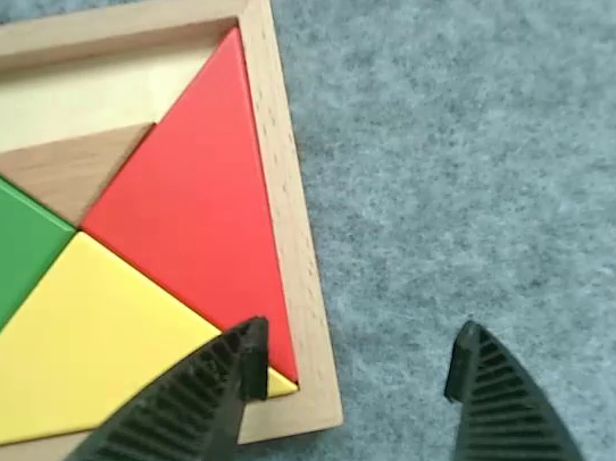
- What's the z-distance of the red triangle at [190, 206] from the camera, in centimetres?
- Approximately 13.4 cm
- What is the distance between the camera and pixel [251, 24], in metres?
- Approximately 0.144 m
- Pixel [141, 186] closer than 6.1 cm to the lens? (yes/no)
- No
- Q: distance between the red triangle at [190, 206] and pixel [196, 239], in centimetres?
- Approximately 0.9 cm
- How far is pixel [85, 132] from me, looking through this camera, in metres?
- Approximately 0.145 m
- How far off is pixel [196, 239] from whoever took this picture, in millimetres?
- Approximately 133 mm
